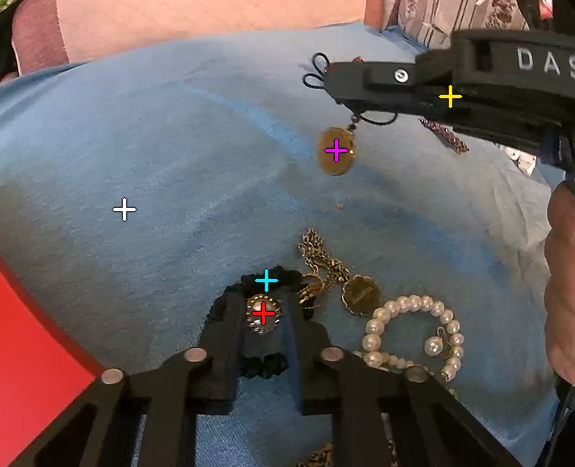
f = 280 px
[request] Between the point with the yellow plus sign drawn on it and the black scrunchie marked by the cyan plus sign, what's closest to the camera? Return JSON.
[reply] {"answer": "point with the yellow plus sign drawn on it"}
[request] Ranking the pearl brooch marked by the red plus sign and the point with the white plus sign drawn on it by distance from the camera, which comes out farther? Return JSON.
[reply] {"answer": "point with the white plus sign drawn on it"}
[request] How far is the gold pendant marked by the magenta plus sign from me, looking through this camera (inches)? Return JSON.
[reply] {"answer_in": 4.9}
